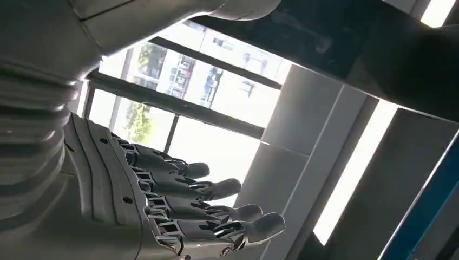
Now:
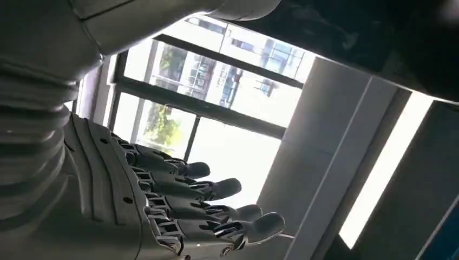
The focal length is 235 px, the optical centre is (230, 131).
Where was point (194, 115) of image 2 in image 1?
[173, 114]
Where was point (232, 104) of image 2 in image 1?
[212, 103]
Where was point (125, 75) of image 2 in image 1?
[100, 71]
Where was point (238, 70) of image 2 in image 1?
[218, 69]
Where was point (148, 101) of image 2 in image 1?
[125, 98]
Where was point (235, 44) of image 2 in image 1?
[216, 42]
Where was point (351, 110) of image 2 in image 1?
[327, 112]
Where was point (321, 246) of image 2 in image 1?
[296, 244]
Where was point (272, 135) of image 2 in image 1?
[251, 135]
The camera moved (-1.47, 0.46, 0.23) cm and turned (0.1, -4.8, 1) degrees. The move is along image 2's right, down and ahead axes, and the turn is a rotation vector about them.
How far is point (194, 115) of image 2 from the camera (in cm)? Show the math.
Match in image 1: (173, 114)
Lens distortion: small
Corrected for the turn = (173, 114) rotated by (-0.1, 4.8, -1) degrees = (193, 116)
Parallax in x = 193 - 194 = -1 px, too small to triangulate
Depth by eye ~ 305.9 cm
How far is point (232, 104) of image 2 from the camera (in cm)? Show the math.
Match in image 1: (212, 103)
Lens distortion: small
Corrected for the turn = (212, 103) rotated by (-0.1, 4.8, -1) degrees = (231, 104)
Parallax in x = 231 - 232 = -1 px, too small to triangulate
Depth by eye ~ 299.9 cm
